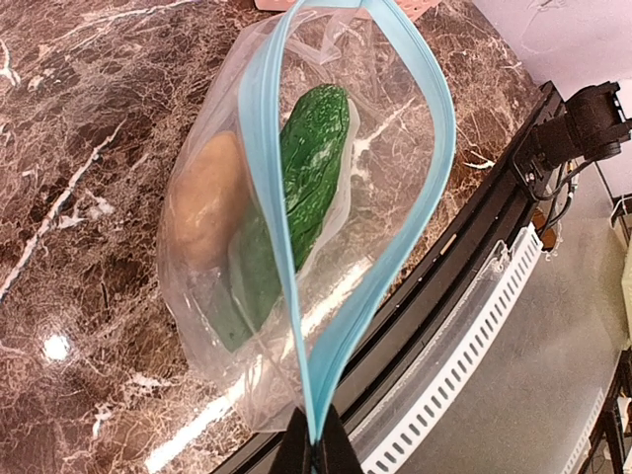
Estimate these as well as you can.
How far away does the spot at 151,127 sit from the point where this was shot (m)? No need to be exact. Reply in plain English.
Close to 0.23 m.
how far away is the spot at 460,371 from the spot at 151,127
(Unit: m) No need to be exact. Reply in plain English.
roughly 0.34 m
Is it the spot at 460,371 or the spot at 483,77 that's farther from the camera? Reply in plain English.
That would be the spot at 483,77.
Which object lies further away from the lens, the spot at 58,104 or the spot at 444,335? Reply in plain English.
That's the spot at 444,335.
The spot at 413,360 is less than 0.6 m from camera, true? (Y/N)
Y
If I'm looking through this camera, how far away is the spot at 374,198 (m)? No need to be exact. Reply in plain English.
The camera is 0.28 m from the spot at 374,198.
